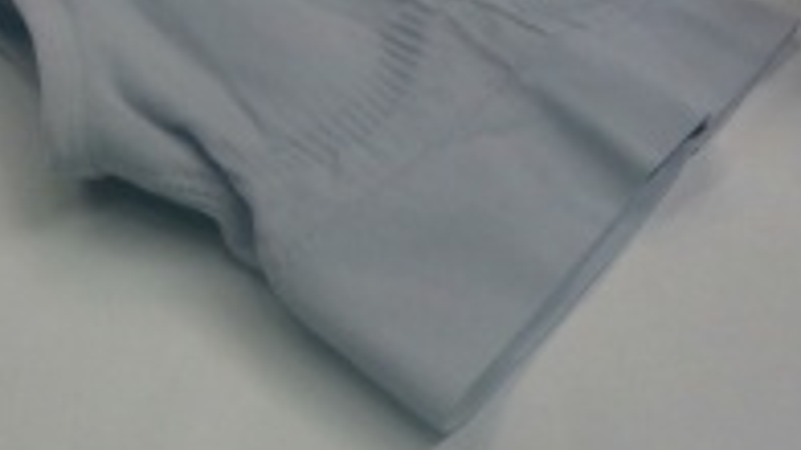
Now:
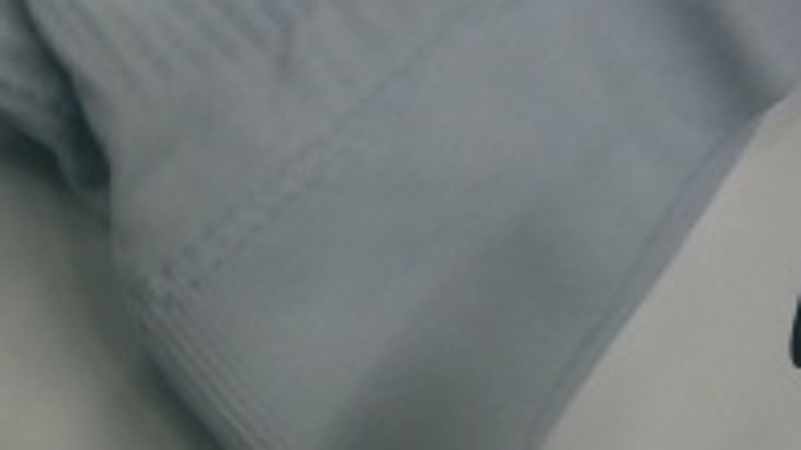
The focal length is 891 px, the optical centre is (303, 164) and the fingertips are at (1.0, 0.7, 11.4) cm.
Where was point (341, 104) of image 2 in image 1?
[370, 184]
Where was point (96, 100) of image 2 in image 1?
[241, 181]
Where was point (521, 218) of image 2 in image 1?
[489, 239]
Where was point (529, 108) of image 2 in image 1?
[485, 187]
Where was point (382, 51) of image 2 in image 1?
[390, 162]
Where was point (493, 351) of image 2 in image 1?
[479, 301]
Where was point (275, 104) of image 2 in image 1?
[333, 184]
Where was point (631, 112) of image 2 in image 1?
[556, 192]
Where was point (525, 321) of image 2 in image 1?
[499, 289]
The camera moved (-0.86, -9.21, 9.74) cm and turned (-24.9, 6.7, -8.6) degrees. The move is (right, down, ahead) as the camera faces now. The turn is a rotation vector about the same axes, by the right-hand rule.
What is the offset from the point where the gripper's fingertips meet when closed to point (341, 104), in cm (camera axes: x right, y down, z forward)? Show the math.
In image 1: (370, 184)
Lens distortion: small
Without the rotation = (370, 184) rotated by (24.9, -6.7, 8.6) degrees = (293, -221)
Shift in y = -221 - 104 = -325 px
Pixels from centre = -221 - 164 = -385 px
Depth = (focal length · move down - pixels from centre · move ahead) / shift = (891 · (-9.21) - (-385) · 9.74) / (-325) = (-8206.11 - (-3749.9)) / (-325) = -4456.21 / (-325) = 13.7 cm
Right of the camera = (x - centre x) · depth / focal length = (341 - 303) · 13.7 / 891 = 0.6 cm
Down from the camera = (y - centre y) · depth / focal length = (104 - 164) · 13.7 / 891 = -0.9 cm
Offset = (right, down, depth) - fingertips = (0.6, -0.9, 13.7) - (1.0, 0.7, 11.4) = (-0.4, -1.6, 2.3) cm
Between the fingers? no
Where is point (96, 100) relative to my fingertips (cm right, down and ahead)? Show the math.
In image 1: (241, 181)
Lens distortion: small
Without the rotation = (241, 181) rotated by (24.9, -6.7, 8.6) degrees = (152, -251)
Shift in y = -251 - 100 = -351 px
Pixels from centre = -251 - 164 = -415 px
Depth = (focal length · move down - pixels from centre · move ahead) / shift = (891 · (-9.21) - (-415) · 9.74) / (-351) = (-8206.11 - (-4042.1)) / (-351) = -4164.01 / (-351) = 11.9 cm
Right of the camera = (x - centre x) · depth / focal length = (96 - 303) · 11.9 / 891 = -2.8 cm
Down from the camera = (y - centre y) · depth / focal length = (100 - 164) · 11.9 / 891 = -0.9 cm
Offset = (right, down, depth) - fingertips = (-2.8, -0.9, 11.9) - (1.0, 0.7, 11.4) = (-3.8, -1.6, 0.5) cm
Between the fingers? maybe
